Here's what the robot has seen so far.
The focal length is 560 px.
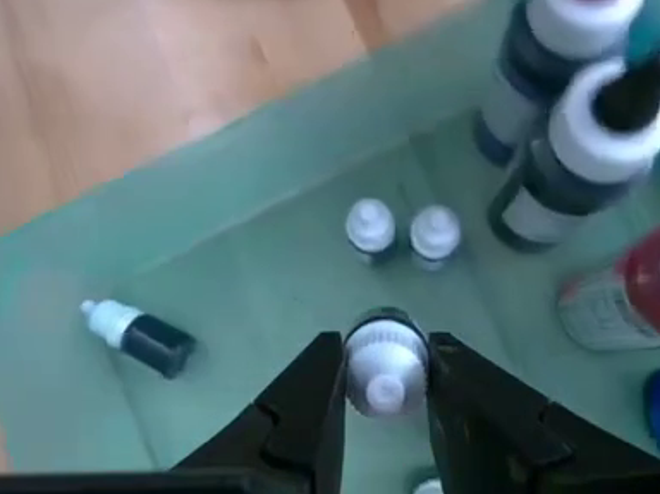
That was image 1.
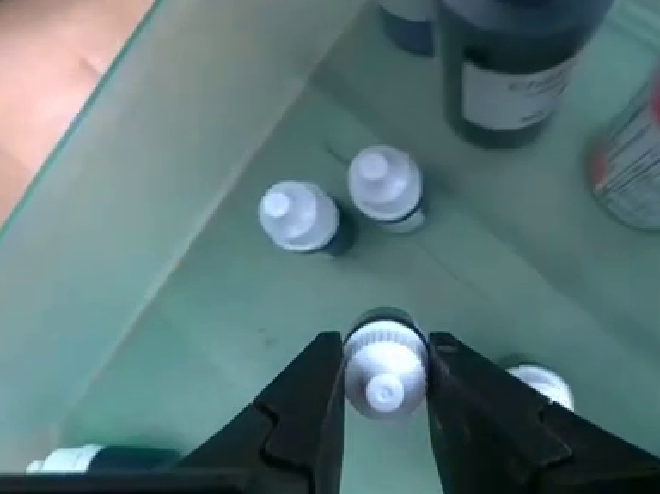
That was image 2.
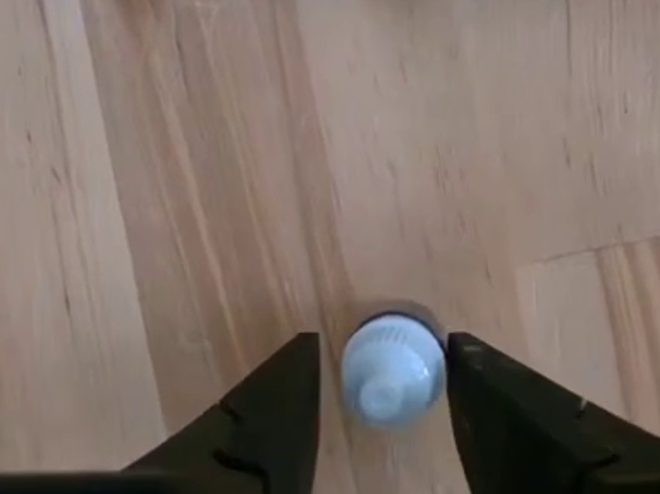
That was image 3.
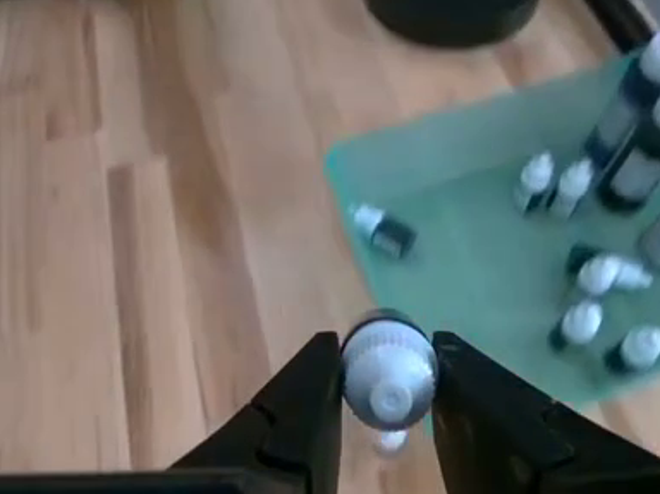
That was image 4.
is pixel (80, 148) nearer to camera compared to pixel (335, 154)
no
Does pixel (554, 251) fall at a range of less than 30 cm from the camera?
no
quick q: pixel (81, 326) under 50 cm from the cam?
yes
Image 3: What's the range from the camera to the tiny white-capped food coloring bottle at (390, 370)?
8.9 cm
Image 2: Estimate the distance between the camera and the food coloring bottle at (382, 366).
11.0 cm
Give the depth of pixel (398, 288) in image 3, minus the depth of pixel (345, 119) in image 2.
-5.1 cm
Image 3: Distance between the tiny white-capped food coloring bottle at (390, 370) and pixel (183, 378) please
6.7 cm
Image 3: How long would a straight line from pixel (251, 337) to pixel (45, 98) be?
8.2 cm
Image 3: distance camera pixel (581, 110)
11.8 cm
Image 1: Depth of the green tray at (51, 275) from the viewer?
24.7 cm
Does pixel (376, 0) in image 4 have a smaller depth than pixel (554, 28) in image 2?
no
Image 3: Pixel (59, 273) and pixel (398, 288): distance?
8.6 cm
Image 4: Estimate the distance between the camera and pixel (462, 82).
43.3 cm
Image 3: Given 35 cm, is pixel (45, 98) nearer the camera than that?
yes
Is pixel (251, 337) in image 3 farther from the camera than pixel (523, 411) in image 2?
yes
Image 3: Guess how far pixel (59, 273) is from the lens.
14.2 cm
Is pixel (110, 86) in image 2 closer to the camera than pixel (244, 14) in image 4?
yes
